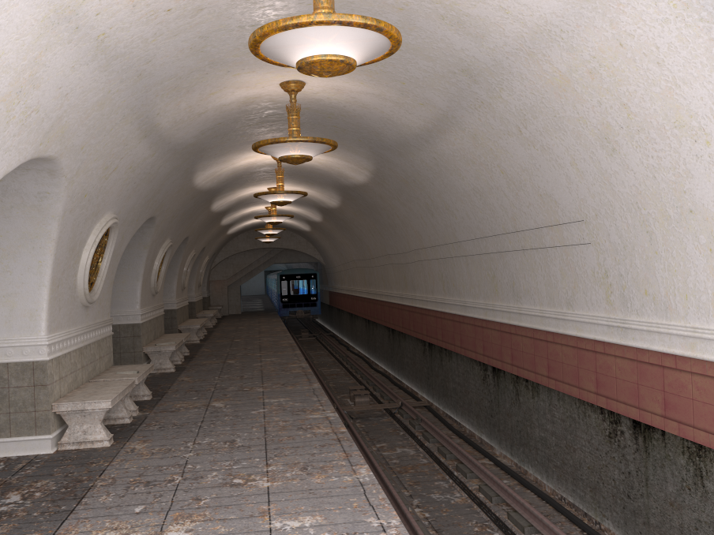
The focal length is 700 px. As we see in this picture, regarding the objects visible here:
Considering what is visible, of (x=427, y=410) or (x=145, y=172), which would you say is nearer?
(x=145, y=172)

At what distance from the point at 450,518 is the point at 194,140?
591 centimetres

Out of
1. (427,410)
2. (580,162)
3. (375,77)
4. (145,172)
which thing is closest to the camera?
(580,162)

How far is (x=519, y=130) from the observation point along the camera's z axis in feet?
22.8

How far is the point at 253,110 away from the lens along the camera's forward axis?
9306mm

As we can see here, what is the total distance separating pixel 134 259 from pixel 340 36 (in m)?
9.79

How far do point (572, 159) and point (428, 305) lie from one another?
7.70 m

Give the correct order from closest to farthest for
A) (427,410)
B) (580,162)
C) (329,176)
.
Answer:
(580,162)
(427,410)
(329,176)

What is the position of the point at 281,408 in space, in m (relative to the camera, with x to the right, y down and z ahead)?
(-1.00, 1.87, 9.27)

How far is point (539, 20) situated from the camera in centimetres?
514

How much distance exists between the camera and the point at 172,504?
5.47 m

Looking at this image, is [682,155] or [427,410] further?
[427,410]

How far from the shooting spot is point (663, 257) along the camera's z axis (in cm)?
575

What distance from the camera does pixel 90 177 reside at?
7.32 m

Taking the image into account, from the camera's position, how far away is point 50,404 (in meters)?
7.39

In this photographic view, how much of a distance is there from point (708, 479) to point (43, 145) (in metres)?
5.95

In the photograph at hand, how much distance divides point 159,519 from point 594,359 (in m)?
4.47

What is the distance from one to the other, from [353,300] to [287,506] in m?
19.6

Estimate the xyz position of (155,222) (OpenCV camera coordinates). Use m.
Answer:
(-3.58, -0.79, 12.49)

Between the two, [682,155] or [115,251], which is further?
[115,251]

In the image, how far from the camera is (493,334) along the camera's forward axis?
10.2 m

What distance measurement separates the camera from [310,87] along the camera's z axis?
27.7ft

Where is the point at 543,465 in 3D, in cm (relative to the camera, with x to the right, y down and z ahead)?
(236, 249, 881)
